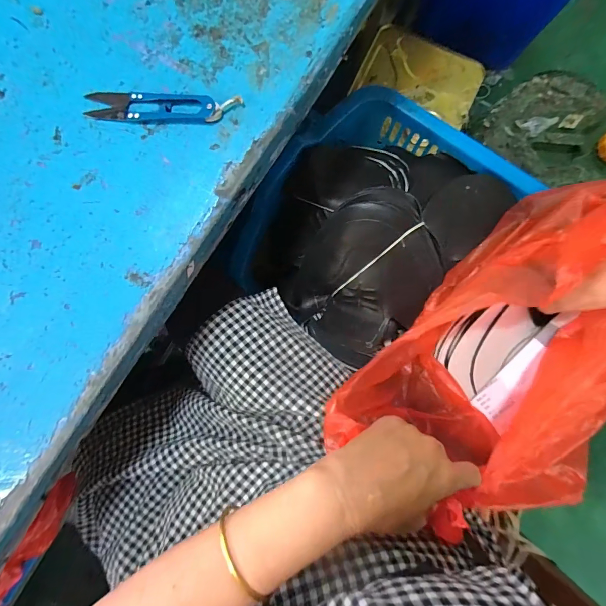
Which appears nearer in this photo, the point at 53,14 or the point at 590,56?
the point at 53,14

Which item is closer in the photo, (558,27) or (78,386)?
(78,386)

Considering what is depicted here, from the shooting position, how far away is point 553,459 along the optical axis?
1.155 ft

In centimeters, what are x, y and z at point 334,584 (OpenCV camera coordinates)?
(2.3, 20.0, 24.4)

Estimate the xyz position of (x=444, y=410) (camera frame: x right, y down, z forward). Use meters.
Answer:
(0.162, 0.123, 0.393)

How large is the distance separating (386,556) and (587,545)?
3.712ft

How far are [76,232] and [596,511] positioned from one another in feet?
4.61

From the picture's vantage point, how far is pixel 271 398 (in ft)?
1.22

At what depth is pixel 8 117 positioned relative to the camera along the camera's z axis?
276 millimetres

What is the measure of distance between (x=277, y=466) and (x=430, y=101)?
0.75 meters

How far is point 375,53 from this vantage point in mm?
727

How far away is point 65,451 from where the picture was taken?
0.884 feet

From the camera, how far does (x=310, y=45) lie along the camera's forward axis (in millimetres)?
276

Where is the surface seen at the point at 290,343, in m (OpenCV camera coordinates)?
(-0.015, 0.048, 0.406)

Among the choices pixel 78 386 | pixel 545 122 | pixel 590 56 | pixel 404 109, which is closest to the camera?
pixel 78 386

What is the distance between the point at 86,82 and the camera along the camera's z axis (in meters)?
0.28

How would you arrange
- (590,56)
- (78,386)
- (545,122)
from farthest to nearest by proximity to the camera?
(590,56), (545,122), (78,386)

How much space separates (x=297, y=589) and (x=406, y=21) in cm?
141.4

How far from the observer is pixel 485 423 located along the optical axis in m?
0.37

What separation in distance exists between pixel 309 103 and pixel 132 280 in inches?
8.28

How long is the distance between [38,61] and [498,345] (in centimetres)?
56.6

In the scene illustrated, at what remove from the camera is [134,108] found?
0.892 ft
